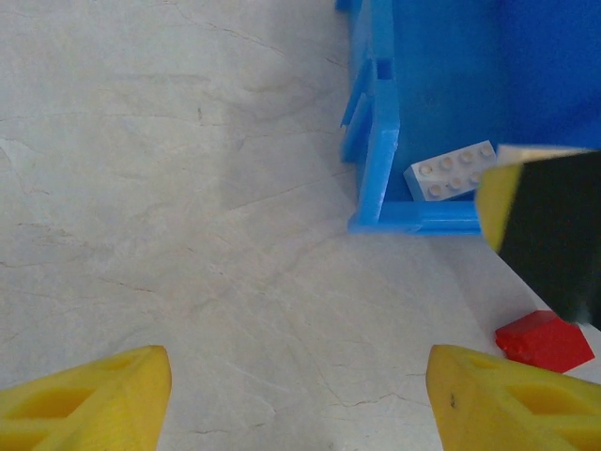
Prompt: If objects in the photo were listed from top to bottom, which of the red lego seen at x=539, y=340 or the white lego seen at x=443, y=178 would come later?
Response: the red lego

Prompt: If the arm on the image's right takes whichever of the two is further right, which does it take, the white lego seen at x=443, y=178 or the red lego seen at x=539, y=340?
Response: the red lego

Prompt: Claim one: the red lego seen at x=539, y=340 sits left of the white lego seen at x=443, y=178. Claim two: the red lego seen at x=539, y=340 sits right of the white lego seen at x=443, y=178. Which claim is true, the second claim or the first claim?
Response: the second claim

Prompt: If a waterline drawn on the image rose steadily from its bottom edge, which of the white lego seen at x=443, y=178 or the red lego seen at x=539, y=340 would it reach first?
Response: the red lego

